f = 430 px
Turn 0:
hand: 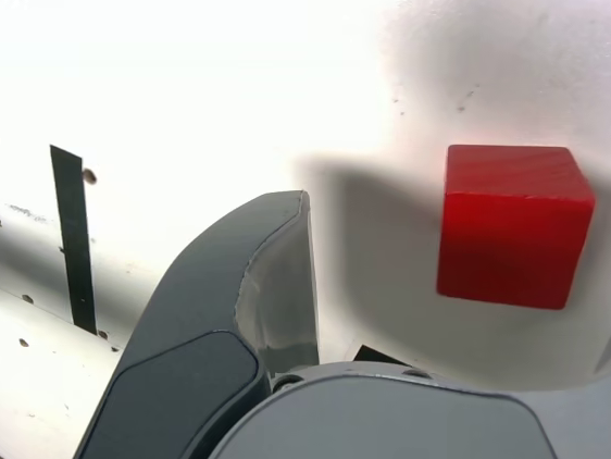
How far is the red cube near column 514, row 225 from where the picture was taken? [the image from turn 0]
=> 5 inches
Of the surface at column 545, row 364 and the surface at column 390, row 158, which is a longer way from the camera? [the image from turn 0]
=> the surface at column 545, row 364
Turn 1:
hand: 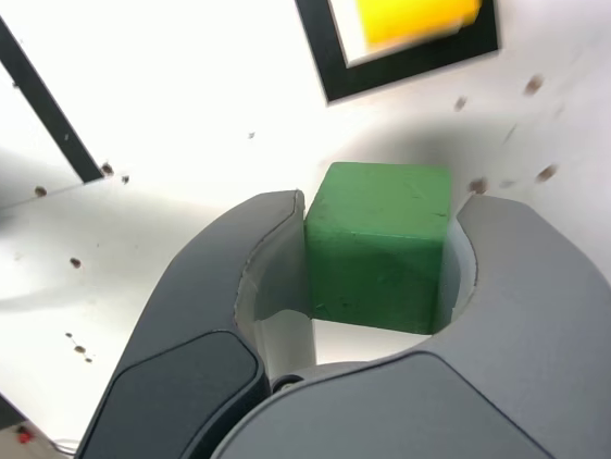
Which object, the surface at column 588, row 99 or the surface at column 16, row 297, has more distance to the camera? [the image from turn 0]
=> the surface at column 16, row 297
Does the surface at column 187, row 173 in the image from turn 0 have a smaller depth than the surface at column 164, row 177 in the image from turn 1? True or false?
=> true
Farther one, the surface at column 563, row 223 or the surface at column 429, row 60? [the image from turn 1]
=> the surface at column 563, row 223
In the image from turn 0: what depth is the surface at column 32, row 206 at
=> 10 inches
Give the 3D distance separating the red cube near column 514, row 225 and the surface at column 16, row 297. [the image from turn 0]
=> 13 inches
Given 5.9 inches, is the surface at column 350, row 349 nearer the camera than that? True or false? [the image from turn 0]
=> false
